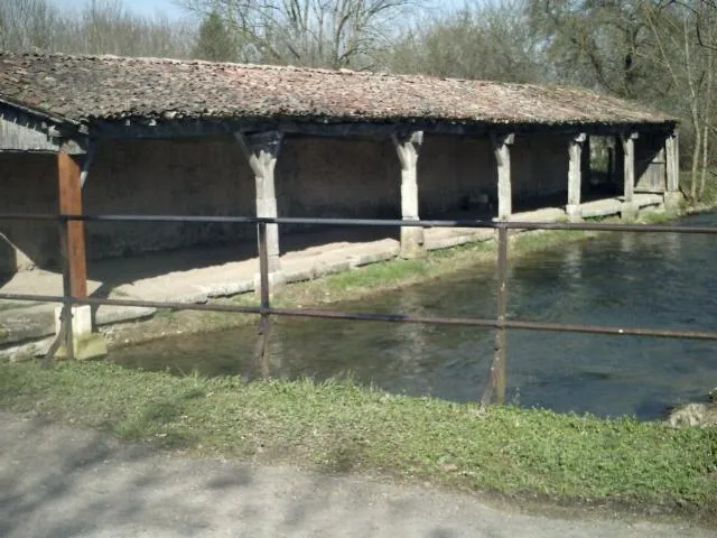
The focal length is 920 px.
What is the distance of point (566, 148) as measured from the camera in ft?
91.6

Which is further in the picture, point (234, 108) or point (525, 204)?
point (525, 204)

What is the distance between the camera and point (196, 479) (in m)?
4.50

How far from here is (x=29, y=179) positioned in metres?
14.2

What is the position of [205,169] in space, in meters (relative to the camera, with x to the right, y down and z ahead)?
(-2.89, -1.87, 17.34)

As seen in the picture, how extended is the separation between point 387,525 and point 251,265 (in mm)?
11679

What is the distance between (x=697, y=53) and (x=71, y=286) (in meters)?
23.6

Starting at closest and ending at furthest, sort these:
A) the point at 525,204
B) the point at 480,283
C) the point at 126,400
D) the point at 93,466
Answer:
1. the point at 93,466
2. the point at 126,400
3. the point at 480,283
4. the point at 525,204

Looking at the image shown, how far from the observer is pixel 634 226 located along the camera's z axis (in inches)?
212

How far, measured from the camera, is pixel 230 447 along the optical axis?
4902 mm

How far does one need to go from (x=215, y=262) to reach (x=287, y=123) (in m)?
2.86

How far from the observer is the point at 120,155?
15.6 m

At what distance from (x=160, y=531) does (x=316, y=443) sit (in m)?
1.18

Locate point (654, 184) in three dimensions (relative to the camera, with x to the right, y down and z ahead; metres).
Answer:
(9.12, -2.60, 28.27)

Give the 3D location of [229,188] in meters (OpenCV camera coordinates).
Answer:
(-2.51, -1.56, 17.84)

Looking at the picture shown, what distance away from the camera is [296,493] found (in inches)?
169

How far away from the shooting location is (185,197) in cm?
1695

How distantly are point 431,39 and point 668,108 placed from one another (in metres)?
9.85

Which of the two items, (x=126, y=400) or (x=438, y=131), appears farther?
(x=438, y=131)

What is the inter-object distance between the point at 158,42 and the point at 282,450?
36252 mm

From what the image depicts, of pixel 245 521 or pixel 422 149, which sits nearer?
pixel 245 521

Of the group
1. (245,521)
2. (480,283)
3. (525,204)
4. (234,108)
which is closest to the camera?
(245,521)

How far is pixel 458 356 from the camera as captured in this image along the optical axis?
10.6m
